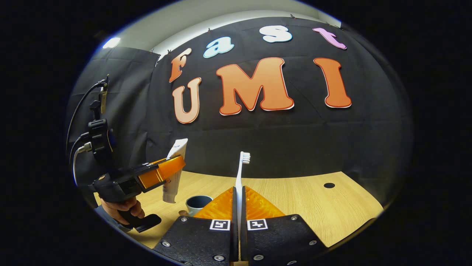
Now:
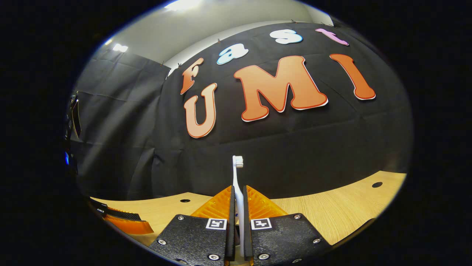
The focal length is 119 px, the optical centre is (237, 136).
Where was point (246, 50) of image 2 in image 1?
[232, 45]
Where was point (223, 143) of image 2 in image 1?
[205, 129]
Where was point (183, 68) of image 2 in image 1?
[172, 55]
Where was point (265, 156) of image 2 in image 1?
[235, 143]
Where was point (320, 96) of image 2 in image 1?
[287, 101]
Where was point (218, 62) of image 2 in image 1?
[204, 55]
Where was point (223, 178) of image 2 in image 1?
[205, 158]
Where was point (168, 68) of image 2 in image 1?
[157, 55]
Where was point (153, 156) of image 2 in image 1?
[147, 139]
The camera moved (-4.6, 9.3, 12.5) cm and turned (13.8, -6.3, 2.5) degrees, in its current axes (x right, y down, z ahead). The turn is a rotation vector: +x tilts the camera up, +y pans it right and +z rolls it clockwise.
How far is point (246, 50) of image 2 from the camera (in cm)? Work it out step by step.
Match in image 1: (232, 45)
Lens distortion: too large to triangulate
Estimated depth ≈ 51.8 cm
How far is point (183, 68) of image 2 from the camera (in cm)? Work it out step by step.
Match in image 1: (172, 55)
Lens distortion: too large to triangulate
Estimated depth ≈ 85.7 cm
